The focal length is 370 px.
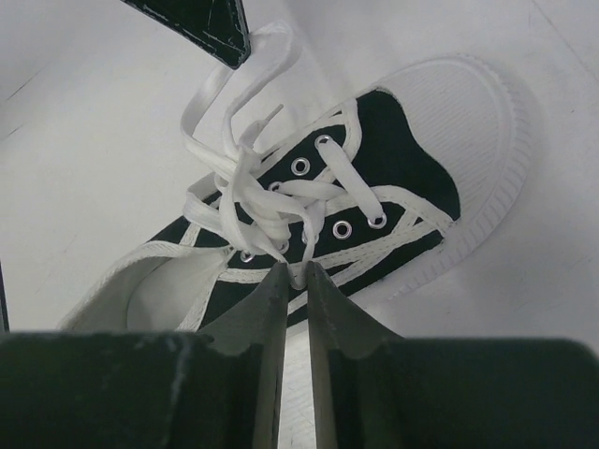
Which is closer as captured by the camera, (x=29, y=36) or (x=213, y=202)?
(x=213, y=202)

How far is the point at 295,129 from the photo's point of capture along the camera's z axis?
9.09 inches

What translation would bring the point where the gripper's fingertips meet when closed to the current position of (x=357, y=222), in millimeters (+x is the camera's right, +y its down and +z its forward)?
(27, -21, 11)

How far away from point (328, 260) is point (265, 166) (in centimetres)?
5.3

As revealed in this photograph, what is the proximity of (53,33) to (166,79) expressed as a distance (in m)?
0.169

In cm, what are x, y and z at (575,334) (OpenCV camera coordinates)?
(12.2, 4.7, 16.1)

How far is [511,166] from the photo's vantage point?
15.2 centimetres

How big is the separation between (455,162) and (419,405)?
0.144 metres

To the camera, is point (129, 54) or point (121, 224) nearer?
point (121, 224)

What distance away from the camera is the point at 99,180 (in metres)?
0.294

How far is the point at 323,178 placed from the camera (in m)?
0.163

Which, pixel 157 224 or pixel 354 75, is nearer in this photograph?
pixel 354 75

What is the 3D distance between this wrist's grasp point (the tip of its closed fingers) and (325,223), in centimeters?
2.8

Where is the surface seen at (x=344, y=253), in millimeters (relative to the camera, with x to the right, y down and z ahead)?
(19, 10, 160)

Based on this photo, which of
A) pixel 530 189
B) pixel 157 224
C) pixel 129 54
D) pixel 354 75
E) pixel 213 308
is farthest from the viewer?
pixel 129 54

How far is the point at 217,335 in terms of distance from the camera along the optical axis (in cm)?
7.7

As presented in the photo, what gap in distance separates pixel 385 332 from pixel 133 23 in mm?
340

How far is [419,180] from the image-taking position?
158 millimetres

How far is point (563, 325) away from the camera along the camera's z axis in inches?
6.41

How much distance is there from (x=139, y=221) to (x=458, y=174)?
22.0 cm

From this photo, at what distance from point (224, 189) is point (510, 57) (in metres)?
0.164

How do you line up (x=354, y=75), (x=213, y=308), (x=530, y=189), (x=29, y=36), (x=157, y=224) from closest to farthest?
1. (x=213, y=308)
2. (x=530, y=189)
3. (x=354, y=75)
4. (x=157, y=224)
5. (x=29, y=36)

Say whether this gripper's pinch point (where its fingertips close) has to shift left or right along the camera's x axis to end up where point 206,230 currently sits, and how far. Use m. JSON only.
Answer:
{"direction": "left", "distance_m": 0.039}

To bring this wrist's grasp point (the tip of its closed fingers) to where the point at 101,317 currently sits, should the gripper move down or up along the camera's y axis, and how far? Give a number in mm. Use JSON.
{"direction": "down", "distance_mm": 28}

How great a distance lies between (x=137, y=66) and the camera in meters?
0.297

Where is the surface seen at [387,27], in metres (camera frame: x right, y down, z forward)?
(0.052, -0.121, 0.217)

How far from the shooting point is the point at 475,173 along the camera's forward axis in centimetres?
15.1
